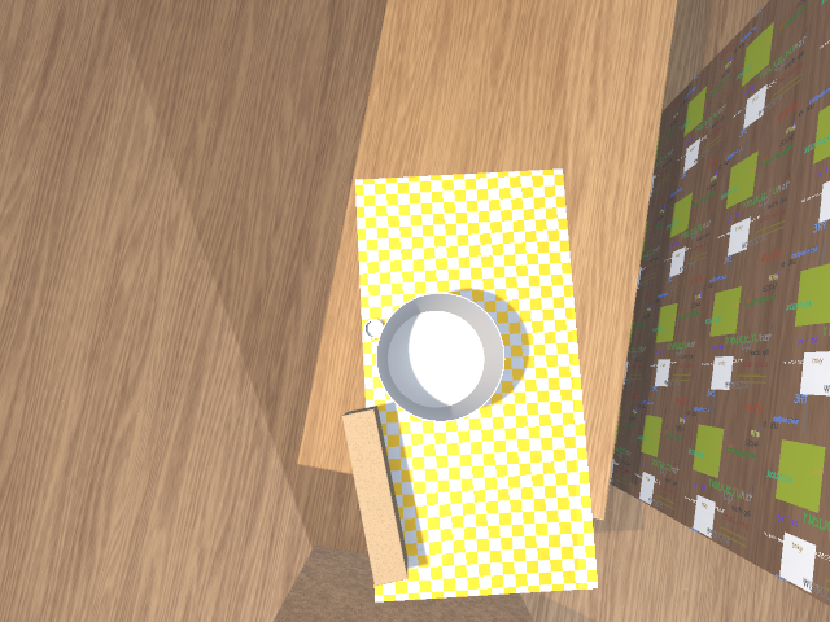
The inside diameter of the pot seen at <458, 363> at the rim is 0.178 m.
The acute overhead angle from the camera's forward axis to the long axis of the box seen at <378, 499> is 16 degrees.
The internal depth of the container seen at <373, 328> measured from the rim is 0.016 m.
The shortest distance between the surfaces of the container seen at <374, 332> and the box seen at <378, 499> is 0.108 m.
